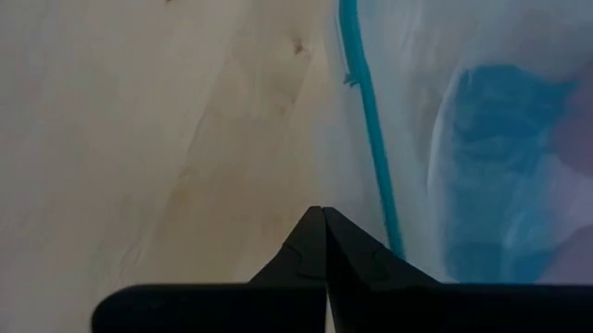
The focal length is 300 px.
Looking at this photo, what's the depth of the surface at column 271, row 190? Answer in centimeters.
15 centimeters.

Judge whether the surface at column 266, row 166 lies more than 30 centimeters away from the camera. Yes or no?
No.

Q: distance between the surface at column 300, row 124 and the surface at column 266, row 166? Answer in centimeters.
3 centimeters.

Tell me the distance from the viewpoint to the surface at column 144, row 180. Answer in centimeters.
14 centimeters.

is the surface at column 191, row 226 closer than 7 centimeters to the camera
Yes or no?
No.

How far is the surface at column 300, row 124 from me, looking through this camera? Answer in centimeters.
16 centimeters.

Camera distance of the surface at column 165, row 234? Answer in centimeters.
14 centimeters.

